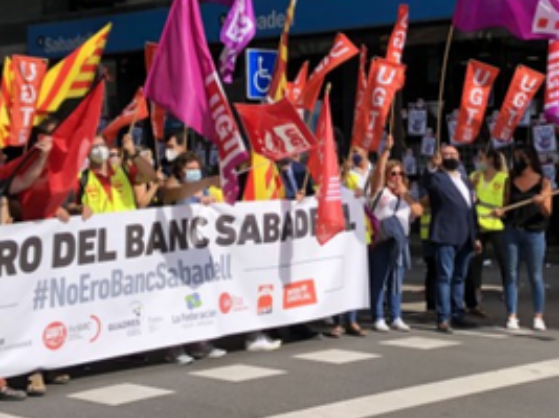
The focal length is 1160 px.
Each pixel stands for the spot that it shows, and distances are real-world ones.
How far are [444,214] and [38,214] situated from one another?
13.1 ft

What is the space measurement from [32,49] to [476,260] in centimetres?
1208

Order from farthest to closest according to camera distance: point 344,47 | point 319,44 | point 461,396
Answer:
point 319,44, point 344,47, point 461,396

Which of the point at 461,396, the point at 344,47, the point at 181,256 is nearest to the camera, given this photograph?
the point at 461,396

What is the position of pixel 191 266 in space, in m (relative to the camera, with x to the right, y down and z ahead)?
(-0.72, 0.47, 9.62)

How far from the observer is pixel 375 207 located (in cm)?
1110

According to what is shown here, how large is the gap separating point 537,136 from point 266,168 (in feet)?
19.2

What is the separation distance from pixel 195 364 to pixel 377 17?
8.23 m

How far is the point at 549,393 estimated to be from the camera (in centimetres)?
798

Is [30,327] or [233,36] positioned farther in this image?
[233,36]

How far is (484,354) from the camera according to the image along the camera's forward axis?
9.63 metres

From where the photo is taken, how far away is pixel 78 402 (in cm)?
804

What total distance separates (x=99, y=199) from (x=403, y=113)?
7721 millimetres

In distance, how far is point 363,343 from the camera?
10.3m

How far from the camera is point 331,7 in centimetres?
1688

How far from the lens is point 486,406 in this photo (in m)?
7.56

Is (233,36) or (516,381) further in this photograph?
(233,36)

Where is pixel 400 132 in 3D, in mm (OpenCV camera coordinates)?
(1782, -1124, 17072)

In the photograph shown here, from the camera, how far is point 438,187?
1094 centimetres

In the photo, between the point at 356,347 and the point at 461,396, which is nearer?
the point at 461,396

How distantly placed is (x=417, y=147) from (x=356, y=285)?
20.7 feet

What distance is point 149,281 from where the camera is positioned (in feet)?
30.4

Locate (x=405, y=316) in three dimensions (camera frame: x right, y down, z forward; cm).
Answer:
(129, 111, 1208)
